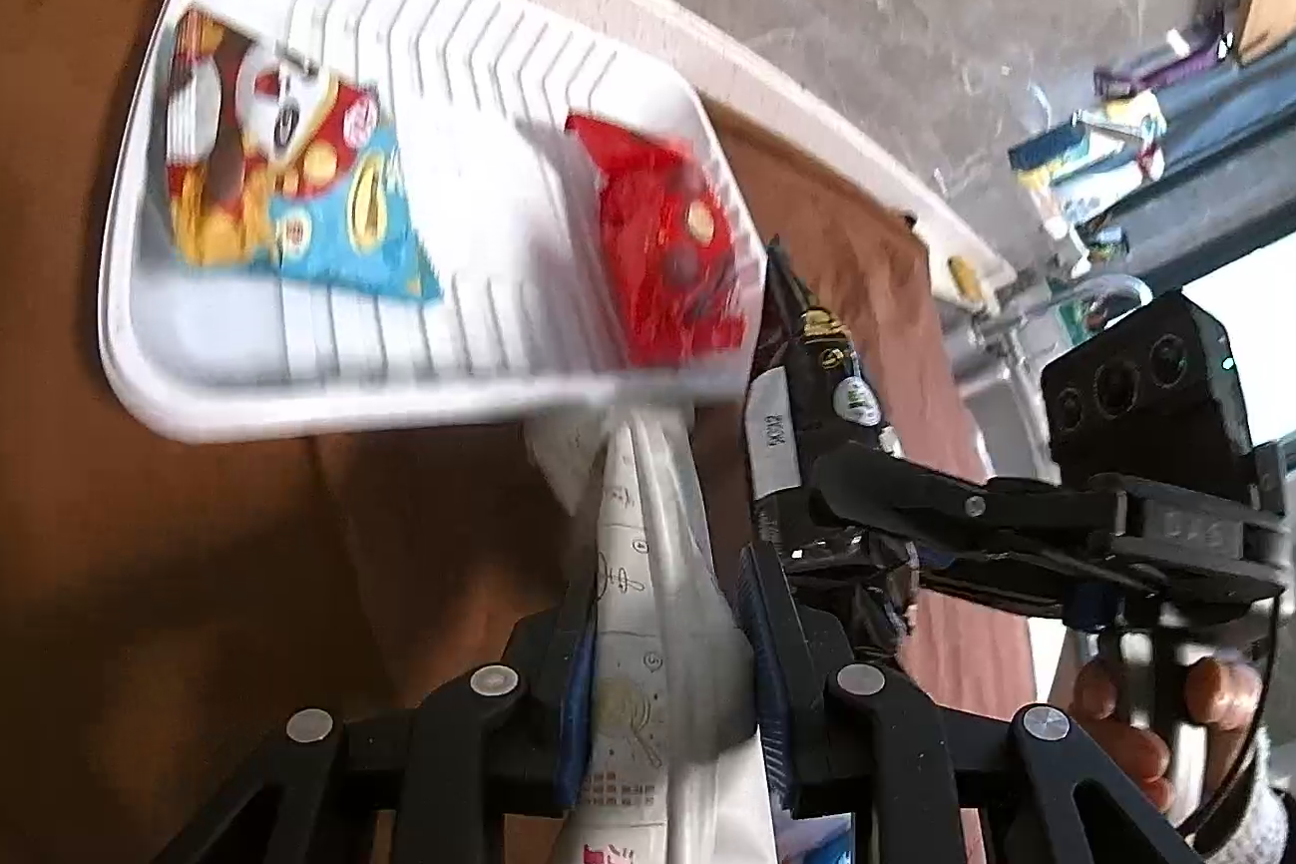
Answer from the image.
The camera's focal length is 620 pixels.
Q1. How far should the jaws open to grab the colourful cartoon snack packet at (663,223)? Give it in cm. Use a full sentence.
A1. The colourful cartoon snack packet at (663,223) is approximately 5.9cm in width.

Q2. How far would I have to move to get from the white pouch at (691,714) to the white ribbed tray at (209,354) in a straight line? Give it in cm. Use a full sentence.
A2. A straight line from the white pouch at (691,714) to the white ribbed tray at (209,354) would be 16.2cm long.

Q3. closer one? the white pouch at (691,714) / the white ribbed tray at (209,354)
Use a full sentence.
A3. The nearer to the camera, of the white pouch at (691,714) and the white ribbed tray at (209,354), is the white pouch.

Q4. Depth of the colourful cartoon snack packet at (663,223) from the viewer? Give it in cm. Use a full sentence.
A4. In camera coordinates, the colourful cartoon snack packet at (663,223) has a depth of 26.1cm.

